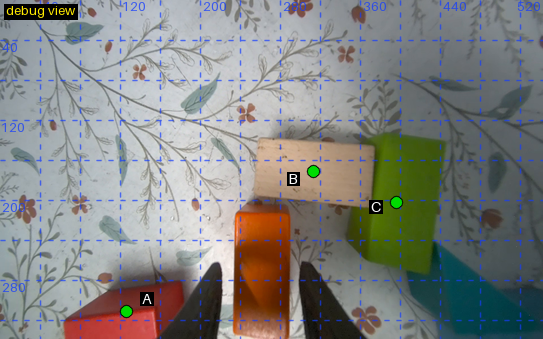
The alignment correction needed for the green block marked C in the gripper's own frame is 0.064 m right and 0.032 m up.
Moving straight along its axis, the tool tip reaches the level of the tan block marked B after 0.024 m.
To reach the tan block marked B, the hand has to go right.
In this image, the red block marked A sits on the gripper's left.
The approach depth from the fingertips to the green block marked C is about 0.013 m.
